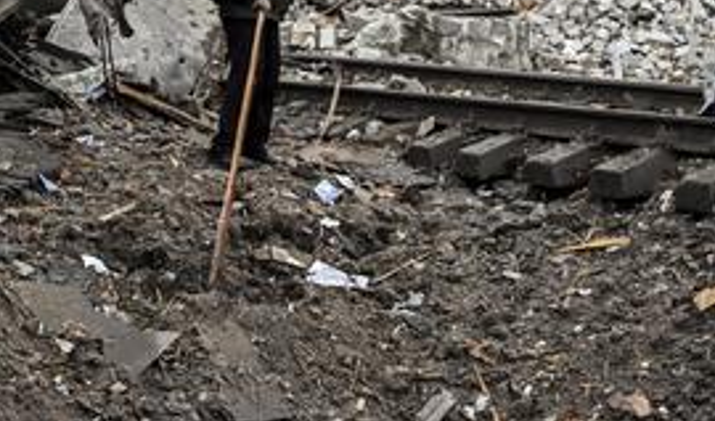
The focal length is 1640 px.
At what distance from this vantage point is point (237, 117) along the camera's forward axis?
8416 millimetres

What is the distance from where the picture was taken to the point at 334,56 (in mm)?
12518

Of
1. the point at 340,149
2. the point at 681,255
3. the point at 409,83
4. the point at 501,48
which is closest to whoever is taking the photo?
the point at 681,255

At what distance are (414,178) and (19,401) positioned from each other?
11.3 ft

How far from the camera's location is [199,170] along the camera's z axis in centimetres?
828

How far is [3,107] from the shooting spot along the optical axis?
881 centimetres

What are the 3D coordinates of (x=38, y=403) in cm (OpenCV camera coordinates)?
(-107, 65, 554)

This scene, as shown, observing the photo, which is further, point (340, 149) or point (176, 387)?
point (340, 149)

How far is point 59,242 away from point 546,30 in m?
8.45

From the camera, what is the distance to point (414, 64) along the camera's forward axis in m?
11.7

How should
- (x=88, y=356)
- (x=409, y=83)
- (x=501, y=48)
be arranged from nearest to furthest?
1. (x=88, y=356)
2. (x=409, y=83)
3. (x=501, y=48)

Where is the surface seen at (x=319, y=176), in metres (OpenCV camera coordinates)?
(-0.20, -0.18, 8.40)

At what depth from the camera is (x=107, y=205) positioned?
24.4 ft

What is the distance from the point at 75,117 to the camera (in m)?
8.91

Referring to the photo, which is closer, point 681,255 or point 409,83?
point 681,255

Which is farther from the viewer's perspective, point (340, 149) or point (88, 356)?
point (340, 149)

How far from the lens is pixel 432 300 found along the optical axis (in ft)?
23.1

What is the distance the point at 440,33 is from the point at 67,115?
538cm

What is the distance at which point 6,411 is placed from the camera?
5412 millimetres

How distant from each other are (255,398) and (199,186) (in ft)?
7.13

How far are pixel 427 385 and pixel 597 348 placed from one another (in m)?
0.69

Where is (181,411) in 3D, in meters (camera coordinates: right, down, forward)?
(-0.62, 0.70, 5.77)

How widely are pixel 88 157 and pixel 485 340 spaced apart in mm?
2579
